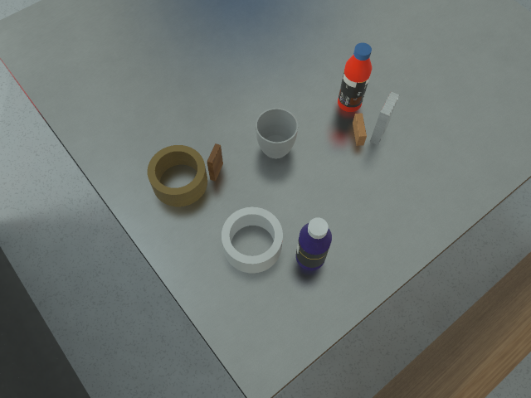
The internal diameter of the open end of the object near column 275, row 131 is 7.2cm.
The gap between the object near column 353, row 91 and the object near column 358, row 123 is 2.7cm.
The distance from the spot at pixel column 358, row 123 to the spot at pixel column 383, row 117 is 6.9cm.
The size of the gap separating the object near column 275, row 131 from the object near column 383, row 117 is 14.6cm.
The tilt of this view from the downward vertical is 27 deg.
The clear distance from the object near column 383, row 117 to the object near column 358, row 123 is 1.3cm.
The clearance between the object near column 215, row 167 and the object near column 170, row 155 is 0.5cm.
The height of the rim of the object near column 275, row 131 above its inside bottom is 6.9cm.
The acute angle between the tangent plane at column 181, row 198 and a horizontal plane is 90 deg.
